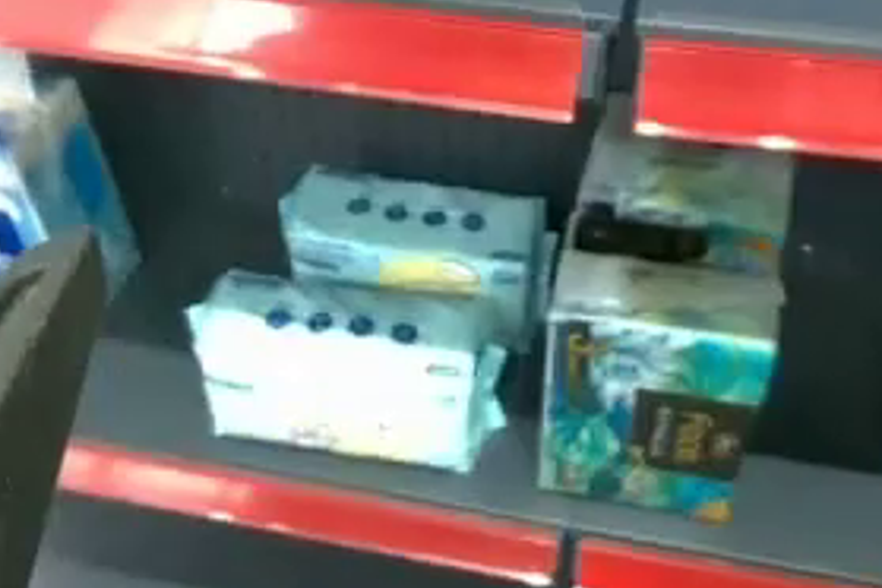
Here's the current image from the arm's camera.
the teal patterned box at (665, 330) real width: 12.6 cm
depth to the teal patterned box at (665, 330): 58.8 cm
